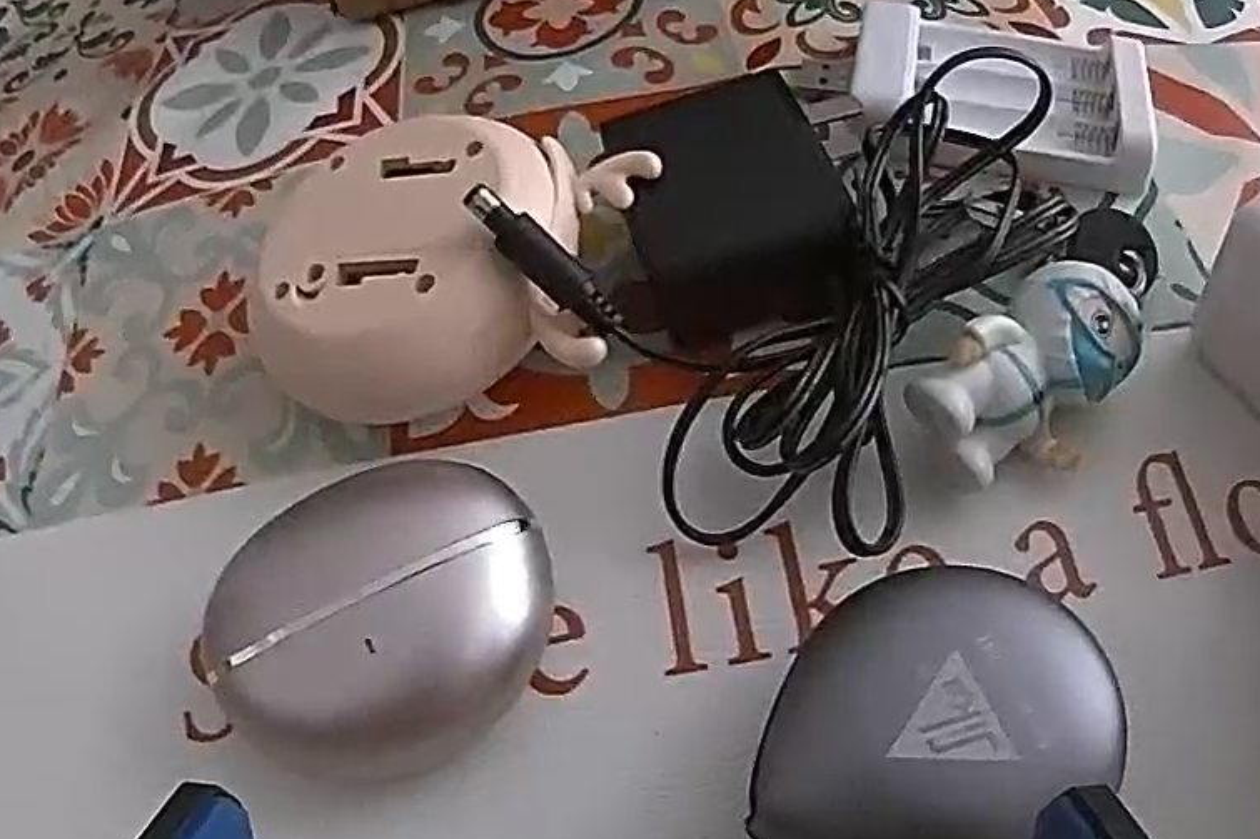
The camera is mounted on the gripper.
closer to camera: the beige round toy or the dark grey earbud case at 937,741?
Answer:
the dark grey earbud case
Could you tell me whether the silver earbud case at 378,616 would fit into a gap 10 cm wide?
Answer:
yes
From where this photo was taken, how far away is the silver earbud case at 378,616 (cm)?
Answer:
16.0 cm
